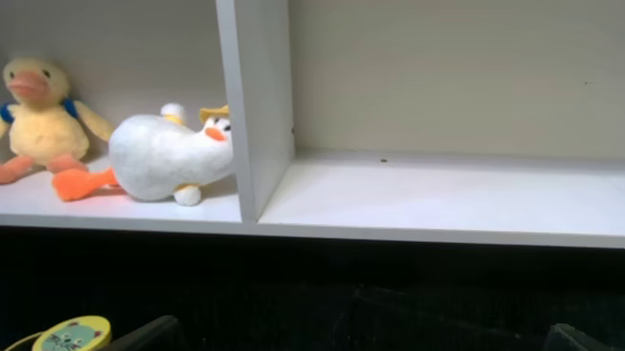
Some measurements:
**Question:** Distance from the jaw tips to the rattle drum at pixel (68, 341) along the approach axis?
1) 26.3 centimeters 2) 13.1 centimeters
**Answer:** 2

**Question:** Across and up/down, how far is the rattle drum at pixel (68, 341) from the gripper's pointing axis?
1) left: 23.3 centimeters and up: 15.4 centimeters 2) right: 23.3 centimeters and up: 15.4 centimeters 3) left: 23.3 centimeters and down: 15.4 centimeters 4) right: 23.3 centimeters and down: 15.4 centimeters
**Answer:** 3

